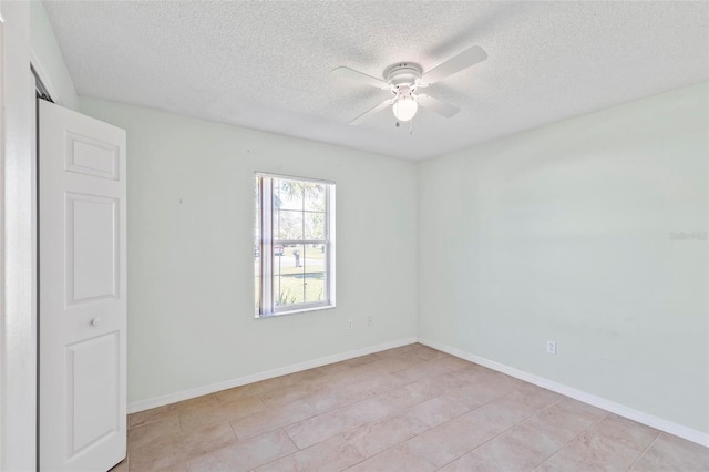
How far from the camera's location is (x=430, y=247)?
175 inches

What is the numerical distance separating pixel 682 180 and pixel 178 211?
397 centimetres

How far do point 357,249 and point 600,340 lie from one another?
251cm

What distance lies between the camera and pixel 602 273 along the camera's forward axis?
2826mm

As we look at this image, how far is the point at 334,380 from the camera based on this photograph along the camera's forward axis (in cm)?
334

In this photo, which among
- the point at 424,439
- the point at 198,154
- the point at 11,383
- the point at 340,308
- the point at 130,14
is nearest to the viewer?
the point at 11,383

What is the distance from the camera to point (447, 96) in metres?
2.57

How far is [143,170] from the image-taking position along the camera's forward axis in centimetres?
278

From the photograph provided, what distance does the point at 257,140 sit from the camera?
3338 millimetres

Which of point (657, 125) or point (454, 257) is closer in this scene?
point (657, 125)

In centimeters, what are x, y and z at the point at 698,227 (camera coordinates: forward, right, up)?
(235, 243, 6)

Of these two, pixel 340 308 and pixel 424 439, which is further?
pixel 340 308

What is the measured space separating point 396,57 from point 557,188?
2098 mm

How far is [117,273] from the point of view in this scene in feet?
6.86

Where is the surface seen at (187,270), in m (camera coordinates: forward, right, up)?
(2.97, -1.49, -0.31)

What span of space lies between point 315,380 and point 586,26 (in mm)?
3403

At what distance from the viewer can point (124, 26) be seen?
1.75 m

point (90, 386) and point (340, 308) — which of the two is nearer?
point (90, 386)

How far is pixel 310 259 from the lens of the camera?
12.5ft

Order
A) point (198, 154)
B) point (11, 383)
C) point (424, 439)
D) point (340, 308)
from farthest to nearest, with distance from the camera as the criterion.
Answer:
point (340, 308), point (198, 154), point (424, 439), point (11, 383)

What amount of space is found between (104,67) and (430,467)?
129 inches

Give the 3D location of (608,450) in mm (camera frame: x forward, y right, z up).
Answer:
(2242, 1711, -1443)

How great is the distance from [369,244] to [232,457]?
8.51 feet
